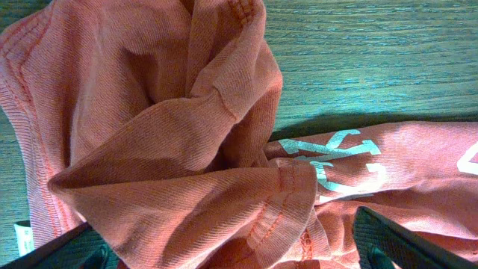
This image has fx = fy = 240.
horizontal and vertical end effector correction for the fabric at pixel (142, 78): 42 mm to the left, 47 mm up
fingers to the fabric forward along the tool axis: 36 mm
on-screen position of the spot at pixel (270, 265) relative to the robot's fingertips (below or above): below
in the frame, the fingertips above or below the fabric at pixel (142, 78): below
